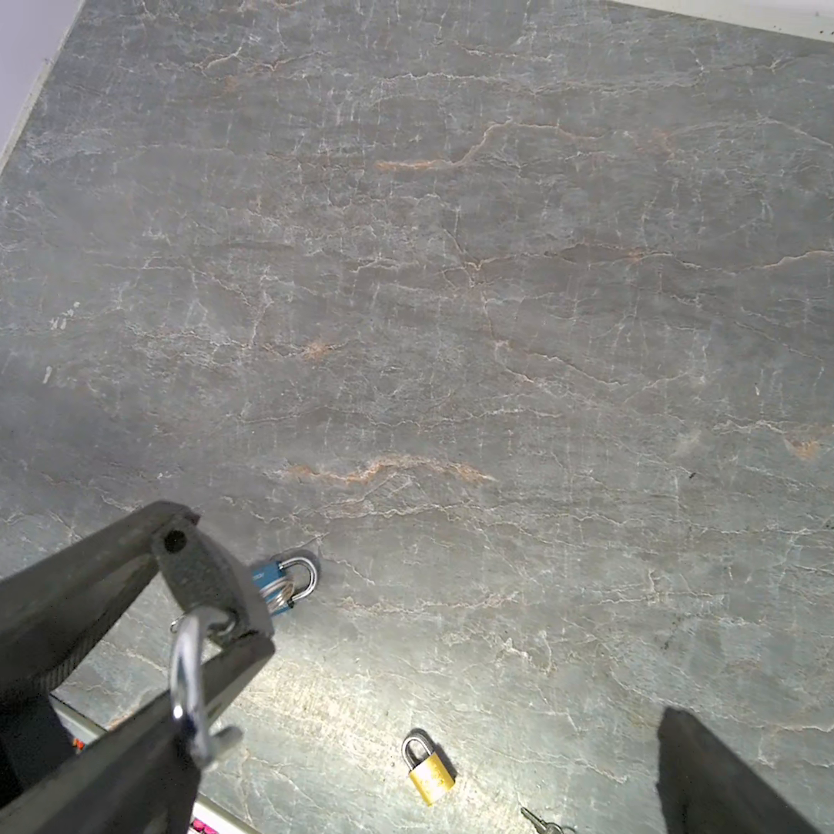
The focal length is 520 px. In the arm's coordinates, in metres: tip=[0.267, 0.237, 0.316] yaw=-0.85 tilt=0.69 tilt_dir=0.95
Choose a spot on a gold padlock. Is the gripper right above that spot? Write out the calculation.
Gold padlock: at (430, 775)
Spot straight below the gripper: (495, 604)
Gap right in the image ≈ -0.050 m
Gap up in the image ≈ -0.109 m
Image right, in the arm's axes = (cos(yaw), sin(yaw)) = (cos(-0.85), sin(-0.85)) = (0.660, -0.751)
Image up, in the arm's axes = (-sin(yaw), cos(yaw)) = (0.751, 0.660)
Move = gap right · image right + gap up · image up = -0.050 · (0.660, -0.751) + (-0.109) · (0.751, 0.660) = (-0.115, -0.034) m
Goal = tip + move = (0.267, 0.237) + (-0.115, -0.034) = (0.152, 0.203) m
Distance to move = √((-0.115)² + (-0.034)²) = 0.120 m
Lined up (within 0.02 m)? 0.120 ≥ 0.02, so no
